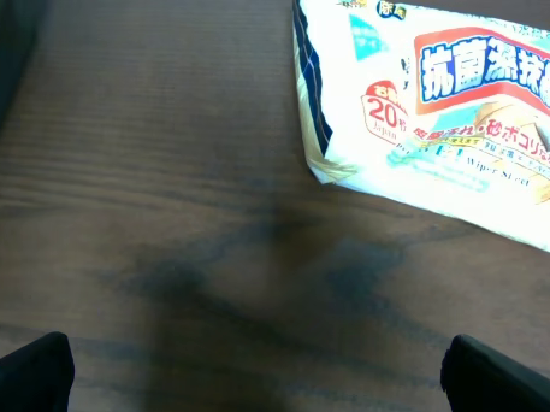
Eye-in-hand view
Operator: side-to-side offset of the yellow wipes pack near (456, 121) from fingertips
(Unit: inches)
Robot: Estimate: 3.7 in right.
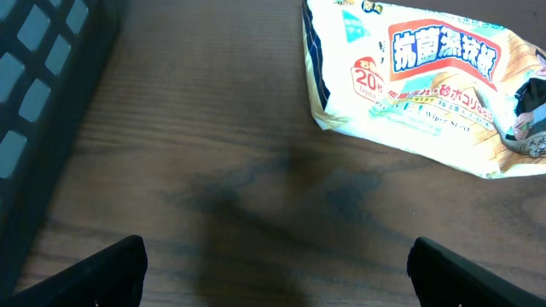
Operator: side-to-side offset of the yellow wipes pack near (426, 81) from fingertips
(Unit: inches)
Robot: Estimate: 3.9 in right.
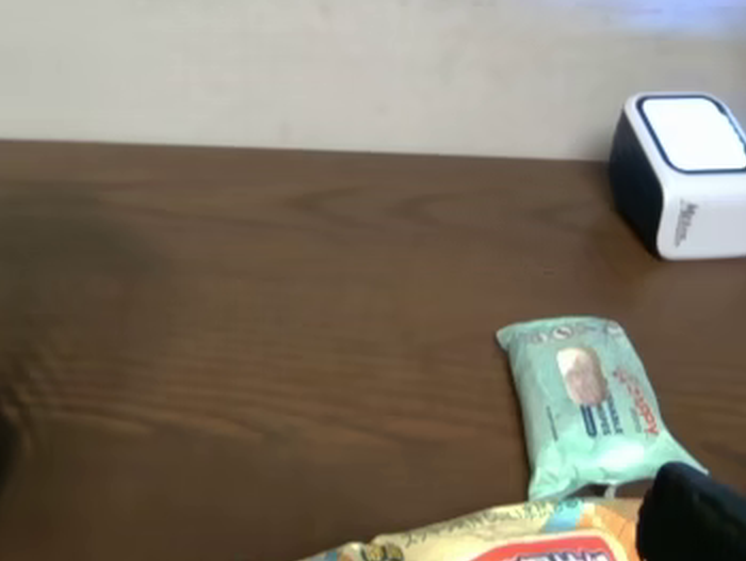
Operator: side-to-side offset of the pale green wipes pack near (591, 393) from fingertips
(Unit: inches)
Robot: Estimate: 5.8 in right.
